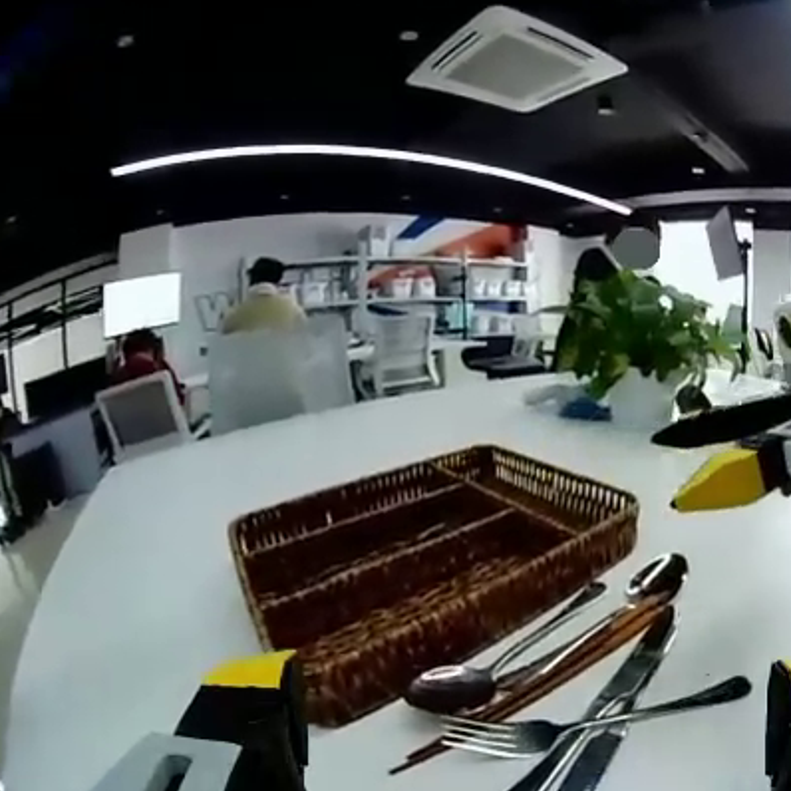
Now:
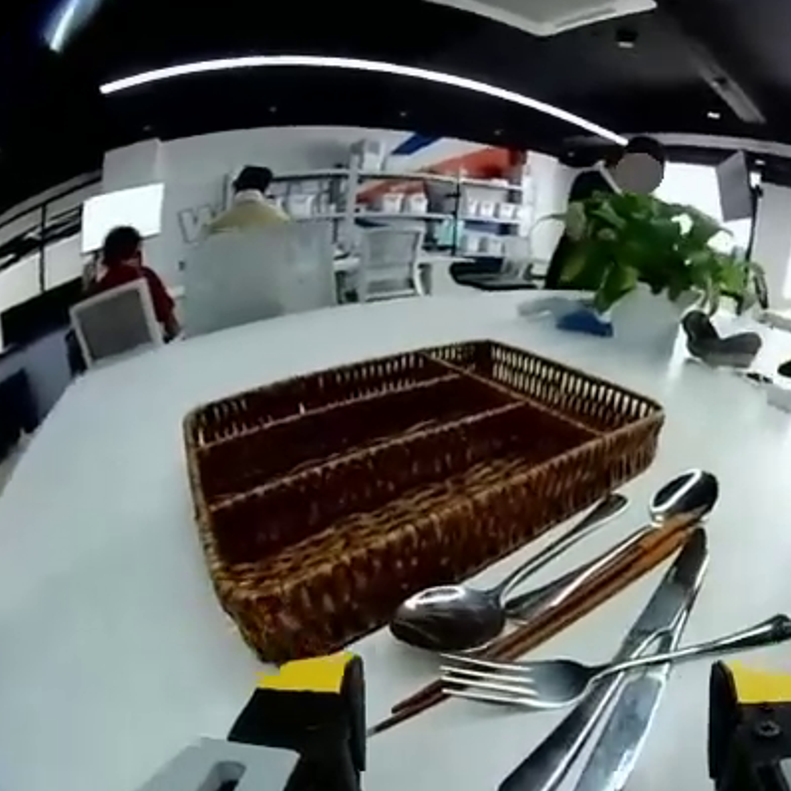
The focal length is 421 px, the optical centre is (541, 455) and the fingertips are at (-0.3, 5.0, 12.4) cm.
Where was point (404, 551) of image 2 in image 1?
[413, 641]
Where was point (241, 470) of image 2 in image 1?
[282, 572]
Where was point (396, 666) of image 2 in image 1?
[409, 726]
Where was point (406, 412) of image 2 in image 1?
[418, 518]
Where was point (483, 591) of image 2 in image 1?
[479, 669]
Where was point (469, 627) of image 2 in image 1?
[466, 696]
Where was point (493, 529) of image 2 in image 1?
[485, 621]
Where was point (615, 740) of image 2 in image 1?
[577, 781]
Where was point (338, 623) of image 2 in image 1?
[365, 695]
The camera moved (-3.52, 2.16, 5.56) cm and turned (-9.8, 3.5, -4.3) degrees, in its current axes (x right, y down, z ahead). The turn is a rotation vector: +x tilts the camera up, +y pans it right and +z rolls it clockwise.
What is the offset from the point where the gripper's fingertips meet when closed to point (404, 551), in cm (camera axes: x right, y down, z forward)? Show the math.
Match in image 1: (413, 641)
Lens distortion: too large to triangulate
Depth ≈ 17.7 cm
Right of the camera ≈ -6.1 cm
Down from the camera ≈ 4.3 cm
Offset = (right, down, depth) - fingertips = (-6.1, 4.3, 17.7) - (-0.3, 5.0, 12.4) = (-5.8, -0.7, 5.3) cm
Between the fingers? no
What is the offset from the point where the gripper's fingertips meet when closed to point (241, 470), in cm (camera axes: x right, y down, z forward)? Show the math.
Match in image 1: (282, 572)
Lens distortion: too large to triangulate
Depth ≈ 24.1 cm
Right of the camera ≈ -21.1 cm
Down from the camera ≈ 1.0 cm
Offset = (right, down, depth) - fingertips = (-21.1, 1.0, 24.1) - (-0.3, 5.0, 12.4) = (-20.8, -4.0, 11.7) cm
Between the fingers? no
